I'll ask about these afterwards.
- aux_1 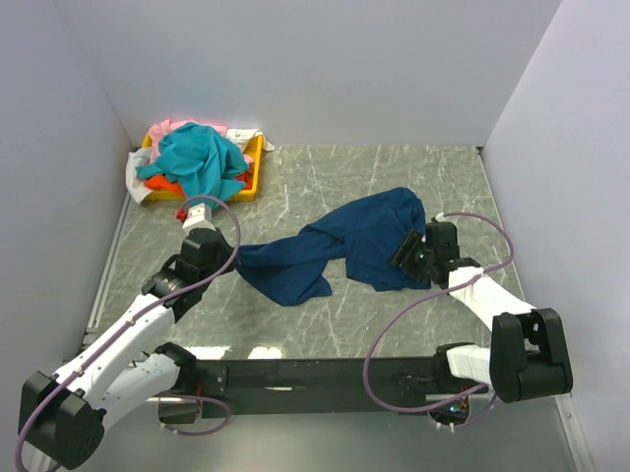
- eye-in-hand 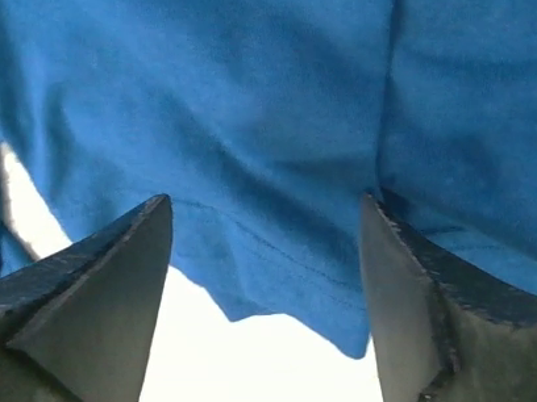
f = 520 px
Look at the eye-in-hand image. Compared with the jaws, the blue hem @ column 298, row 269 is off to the right.
